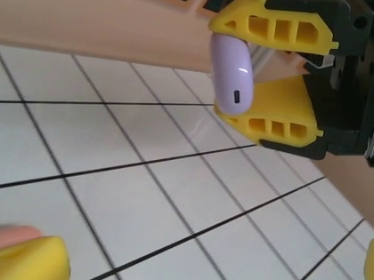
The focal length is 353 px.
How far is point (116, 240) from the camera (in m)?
0.303
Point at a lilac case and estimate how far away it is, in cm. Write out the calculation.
Location: (231, 75)
Edges: (230, 36), (235, 115)
Size in the image = √((235 - 230)² + (115 - 36)²) = 79 px
True size ≈ 4.1 cm
Distance = focal length · true size / size in the image = 353 · 4.1 / 79 = 18.3 cm
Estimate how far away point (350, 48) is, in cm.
16.3
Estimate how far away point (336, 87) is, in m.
0.216
